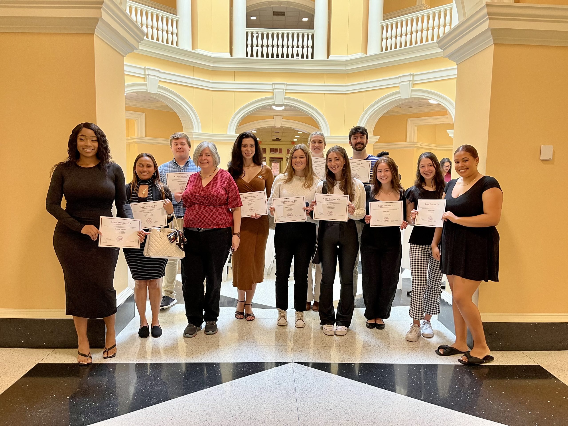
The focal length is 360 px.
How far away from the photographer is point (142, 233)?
9.00ft

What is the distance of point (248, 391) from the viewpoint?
240 centimetres

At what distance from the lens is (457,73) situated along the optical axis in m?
3.55

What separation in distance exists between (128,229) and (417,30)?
8.50 meters

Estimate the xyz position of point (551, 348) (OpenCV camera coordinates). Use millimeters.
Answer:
(2281, 1158, 3109)

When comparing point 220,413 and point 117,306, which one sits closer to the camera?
point 220,413

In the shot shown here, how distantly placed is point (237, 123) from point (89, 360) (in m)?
6.86

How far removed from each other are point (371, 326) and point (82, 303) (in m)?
2.49

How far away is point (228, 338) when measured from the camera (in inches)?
127

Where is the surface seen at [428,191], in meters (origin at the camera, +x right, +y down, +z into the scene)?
(1.24, -0.19, 3.13)

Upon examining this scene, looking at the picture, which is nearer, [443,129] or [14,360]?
[14,360]

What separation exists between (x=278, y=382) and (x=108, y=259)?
154cm

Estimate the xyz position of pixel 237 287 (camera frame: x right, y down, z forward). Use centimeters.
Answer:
(-45, 72, 352)

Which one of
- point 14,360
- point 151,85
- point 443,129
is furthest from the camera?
point 443,129

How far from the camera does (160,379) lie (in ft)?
8.34

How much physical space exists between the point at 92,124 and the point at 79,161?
0.29 metres

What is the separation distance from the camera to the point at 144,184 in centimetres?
313

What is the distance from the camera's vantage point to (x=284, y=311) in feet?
11.6

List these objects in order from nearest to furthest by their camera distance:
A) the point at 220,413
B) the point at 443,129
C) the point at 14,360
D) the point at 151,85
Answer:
the point at 220,413
the point at 14,360
the point at 151,85
the point at 443,129

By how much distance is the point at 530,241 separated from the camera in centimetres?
307

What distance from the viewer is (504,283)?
3.10 meters

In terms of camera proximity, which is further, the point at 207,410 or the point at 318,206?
the point at 318,206

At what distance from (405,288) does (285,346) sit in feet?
7.79
